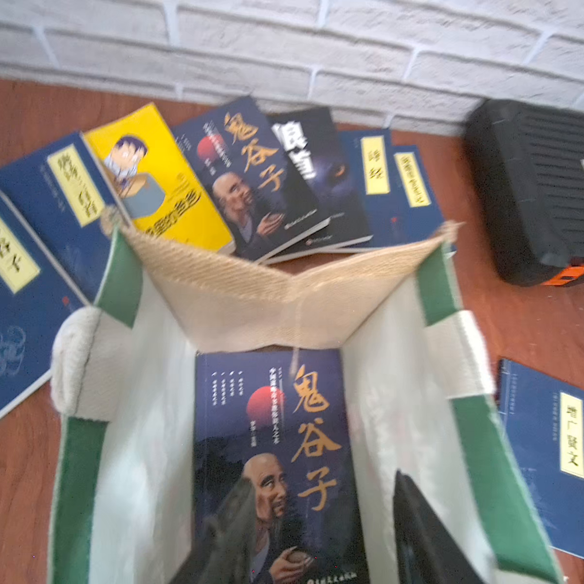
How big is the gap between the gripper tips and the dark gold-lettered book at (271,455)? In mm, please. about 237mm
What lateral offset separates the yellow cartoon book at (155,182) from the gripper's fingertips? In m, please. left by 0.20m
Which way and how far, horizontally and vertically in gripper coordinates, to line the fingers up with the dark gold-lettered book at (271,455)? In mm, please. left by 53mm, then down by 175mm
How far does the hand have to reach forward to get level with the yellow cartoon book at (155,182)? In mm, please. about 338mm
